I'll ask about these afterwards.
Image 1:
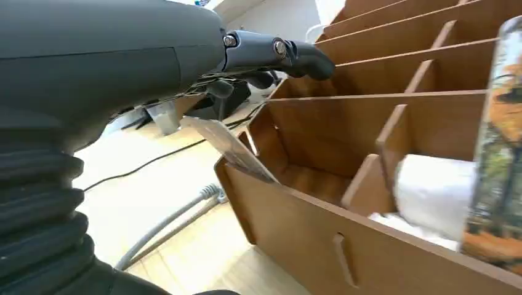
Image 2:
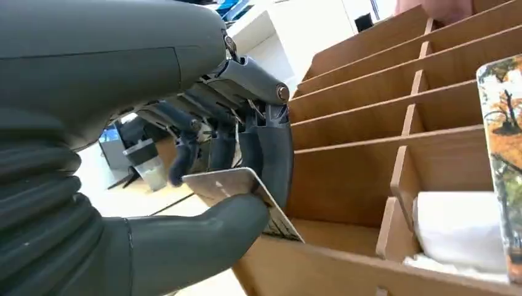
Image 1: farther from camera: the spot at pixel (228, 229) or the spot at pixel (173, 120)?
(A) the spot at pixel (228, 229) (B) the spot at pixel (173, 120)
B
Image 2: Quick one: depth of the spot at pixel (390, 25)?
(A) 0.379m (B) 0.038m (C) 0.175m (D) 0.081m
C
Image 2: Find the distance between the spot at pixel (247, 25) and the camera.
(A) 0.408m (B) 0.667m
A
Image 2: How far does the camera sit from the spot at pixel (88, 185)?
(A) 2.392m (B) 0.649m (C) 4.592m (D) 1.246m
D
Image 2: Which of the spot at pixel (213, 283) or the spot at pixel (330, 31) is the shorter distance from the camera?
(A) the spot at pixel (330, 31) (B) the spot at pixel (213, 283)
B
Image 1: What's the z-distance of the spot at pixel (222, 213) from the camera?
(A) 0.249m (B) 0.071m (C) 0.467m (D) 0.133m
A
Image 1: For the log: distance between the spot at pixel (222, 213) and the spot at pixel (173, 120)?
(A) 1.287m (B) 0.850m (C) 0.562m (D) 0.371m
C
